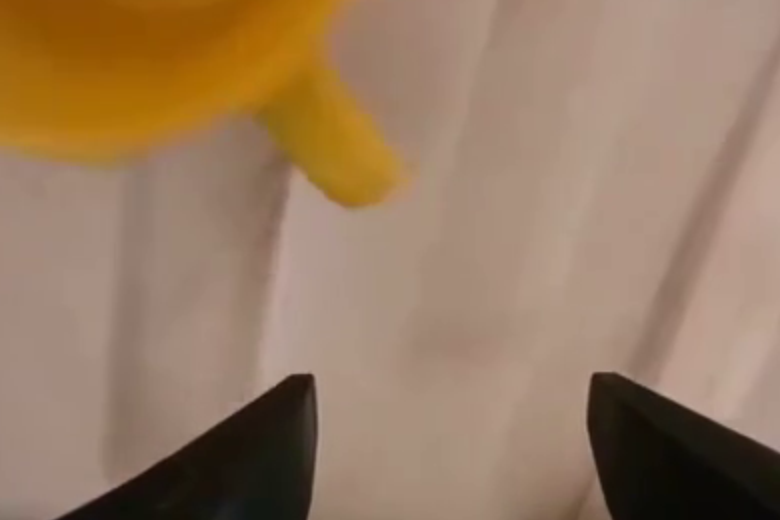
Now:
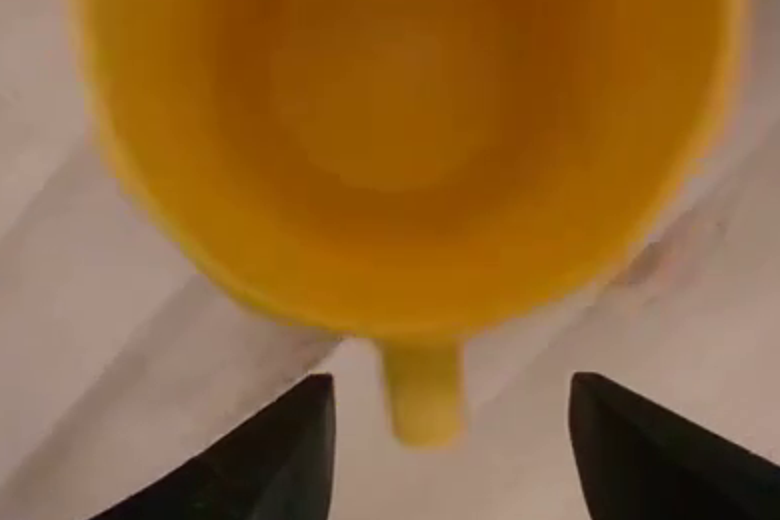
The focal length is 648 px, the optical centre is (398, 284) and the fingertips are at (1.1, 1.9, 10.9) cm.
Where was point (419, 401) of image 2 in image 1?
[328, 162]
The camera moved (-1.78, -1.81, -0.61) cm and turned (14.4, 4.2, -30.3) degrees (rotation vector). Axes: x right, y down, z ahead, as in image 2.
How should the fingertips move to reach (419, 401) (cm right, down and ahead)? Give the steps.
Same point in image 1: (328, 162)
Lens distortion: small
With the camera's turn undone = (328, 162) rotated by (-14.4, -4.2, 30.3) degrees = (312, 288)
Parallax in y = 288 − 401 = -113 px
Pixels from centre = 288 − 284 = 4 px
Depth = (focal length × move down − pixels from centre × move ahead) / parallax = (648 × (-1.81) − 4 × (-0.61)) / (-113) = (-1172.88 − (-2.44)) / (-113) = -1170.44 / (-113) = 10.4 cm
Right of the camera = (x − centre x) × depth / focal length = (419 − 398) × 10.4 / 648 = 0.3 cm
Down from the camera = (y − centre y) × depth / focal length = (401 − 284) × 10.4 / 648 = 1.9 cm
From the fingertips = (right, down, depth) − fingertips = (0.3, 1.9, 10.4) − (1.1, 1.9, 10.9) = (-0.8, 0.0, -0.5) cm
Between the fingers? yes
